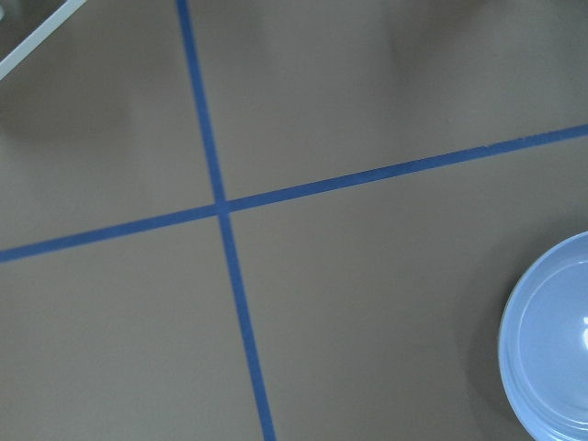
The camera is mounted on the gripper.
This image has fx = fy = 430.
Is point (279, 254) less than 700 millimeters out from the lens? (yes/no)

yes

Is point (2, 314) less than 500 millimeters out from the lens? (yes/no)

yes

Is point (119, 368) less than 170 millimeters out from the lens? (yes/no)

no

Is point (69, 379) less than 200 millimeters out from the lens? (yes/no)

no

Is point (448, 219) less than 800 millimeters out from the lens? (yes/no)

yes

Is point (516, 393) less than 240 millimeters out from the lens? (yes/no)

no

